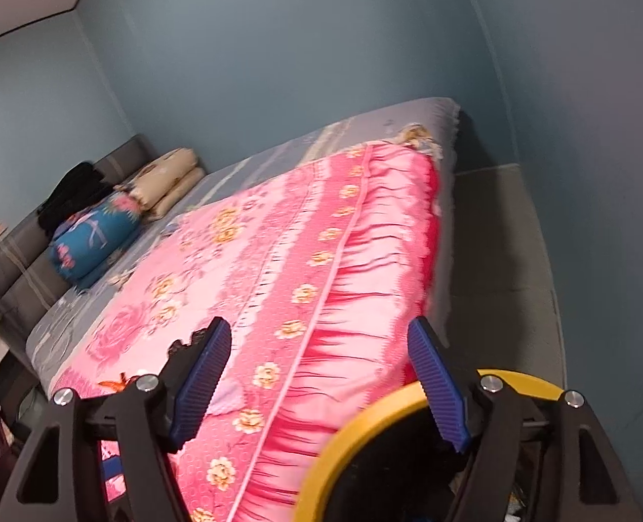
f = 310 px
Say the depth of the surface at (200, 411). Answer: Approximately 8.8 cm.
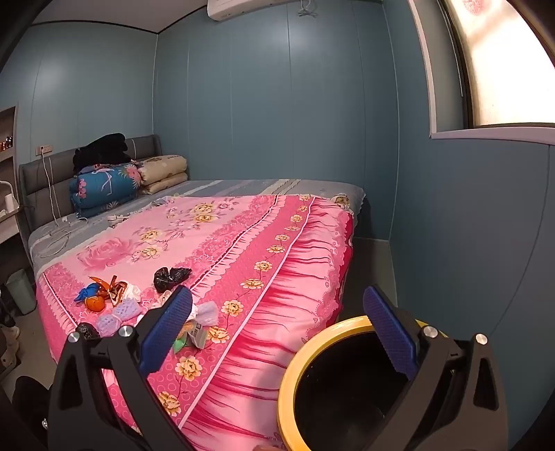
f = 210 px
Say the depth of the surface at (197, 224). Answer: Approximately 89.2 cm.
